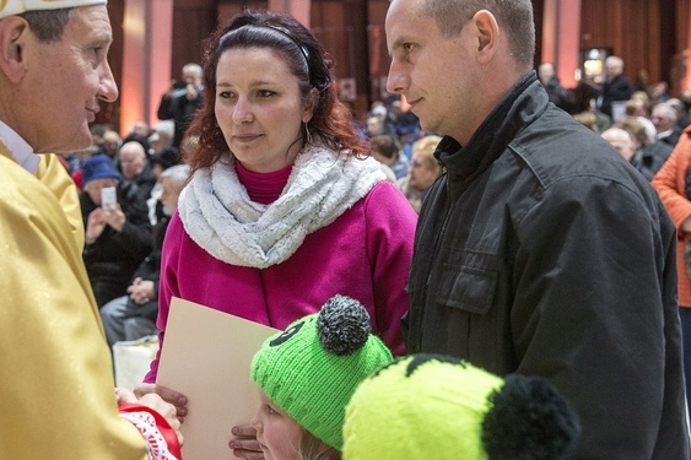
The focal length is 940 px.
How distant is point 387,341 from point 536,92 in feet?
2.24

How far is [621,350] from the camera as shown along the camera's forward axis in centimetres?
138

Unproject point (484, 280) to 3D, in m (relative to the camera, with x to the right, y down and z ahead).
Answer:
(0.22, 0.08, 1.49)

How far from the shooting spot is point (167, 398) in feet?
6.64

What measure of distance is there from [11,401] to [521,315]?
0.75 metres

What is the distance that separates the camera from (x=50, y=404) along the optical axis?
1.21 meters

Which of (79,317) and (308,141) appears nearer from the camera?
(79,317)

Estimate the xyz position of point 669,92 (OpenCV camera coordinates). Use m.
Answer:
(6.46, -2.75, 19.04)

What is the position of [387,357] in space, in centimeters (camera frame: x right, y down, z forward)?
(8, 24, 179)

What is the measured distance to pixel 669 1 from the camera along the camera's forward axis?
19917 mm

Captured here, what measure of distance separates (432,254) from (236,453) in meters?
0.66

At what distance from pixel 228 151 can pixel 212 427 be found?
678 millimetres

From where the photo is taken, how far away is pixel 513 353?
59.2 inches

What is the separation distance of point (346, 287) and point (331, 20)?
16993 mm

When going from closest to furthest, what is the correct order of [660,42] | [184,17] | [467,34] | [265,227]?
[467,34], [265,227], [184,17], [660,42]

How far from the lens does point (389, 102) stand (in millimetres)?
14857

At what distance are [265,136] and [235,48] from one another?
0.22 metres

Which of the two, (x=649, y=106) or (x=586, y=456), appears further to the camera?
(x=649, y=106)

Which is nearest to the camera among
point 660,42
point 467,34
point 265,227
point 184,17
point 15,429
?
point 15,429

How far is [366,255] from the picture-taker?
6.89ft

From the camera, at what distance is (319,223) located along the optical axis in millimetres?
2086

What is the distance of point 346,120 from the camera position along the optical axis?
7.36 ft

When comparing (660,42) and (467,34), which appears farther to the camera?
(660,42)
